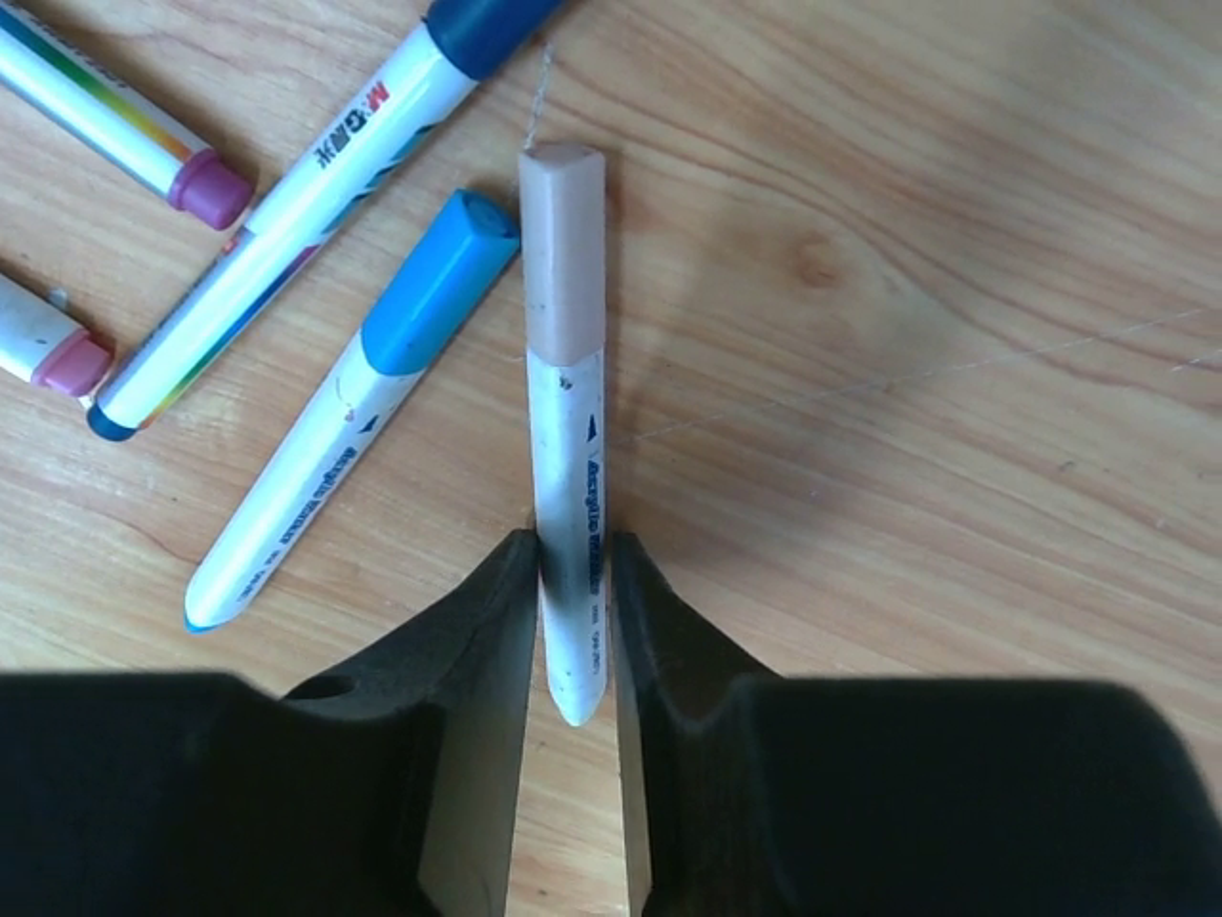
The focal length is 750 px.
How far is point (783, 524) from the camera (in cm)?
14.2
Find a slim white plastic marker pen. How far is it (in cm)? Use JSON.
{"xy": [562, 176], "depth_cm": 10.0}
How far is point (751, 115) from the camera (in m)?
0.102
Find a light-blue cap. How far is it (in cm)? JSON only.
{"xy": [461, 256], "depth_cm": 10.8}
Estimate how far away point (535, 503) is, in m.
0.140
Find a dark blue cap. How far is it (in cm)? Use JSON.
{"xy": [478, 33], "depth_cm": 9.2}
